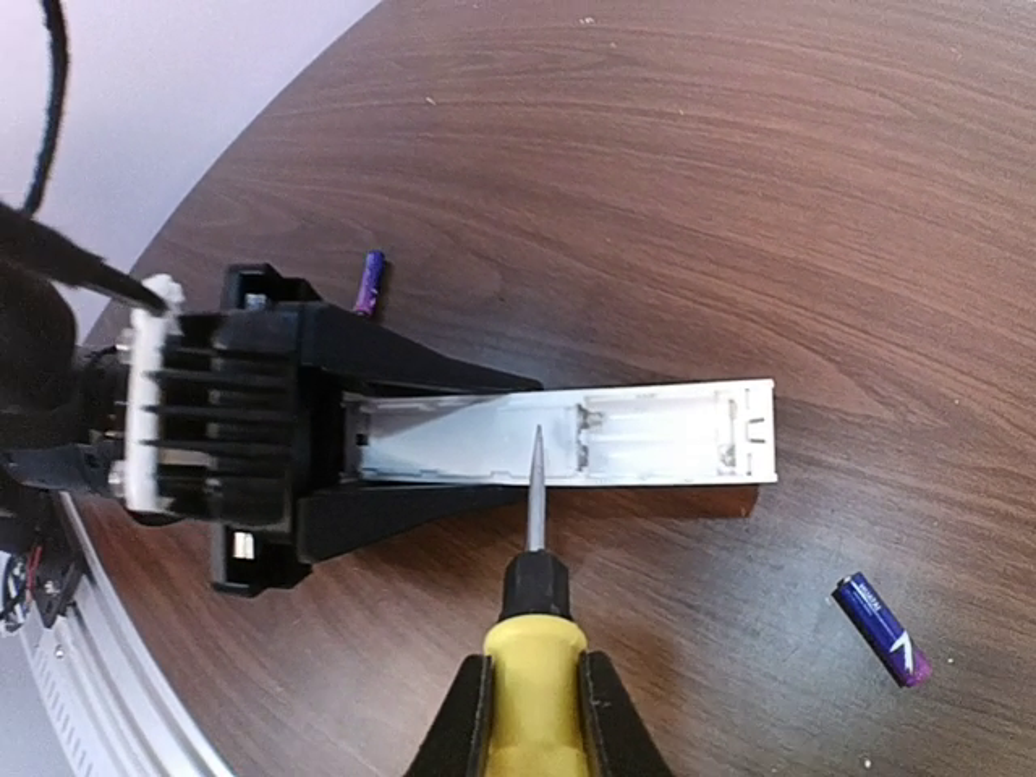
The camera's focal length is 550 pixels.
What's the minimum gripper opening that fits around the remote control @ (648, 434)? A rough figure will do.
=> ~3 cm
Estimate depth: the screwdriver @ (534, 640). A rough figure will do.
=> ~9 cm
